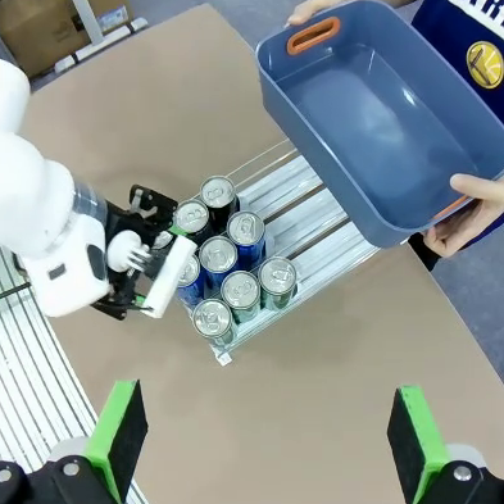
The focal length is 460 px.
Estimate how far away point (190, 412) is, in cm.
70.2
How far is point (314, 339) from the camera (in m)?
0.728
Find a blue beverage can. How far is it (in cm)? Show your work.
Pixel: (218, 254)
Endpoints: (200, 263), (236, 263)
Size in the image = 236 - 200 = 36 px
True size: about 4.8 cm
Distance = focal length * true size / size in the image = 460 * 4.8 / 36 = 61.3 cm
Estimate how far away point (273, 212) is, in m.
0.780
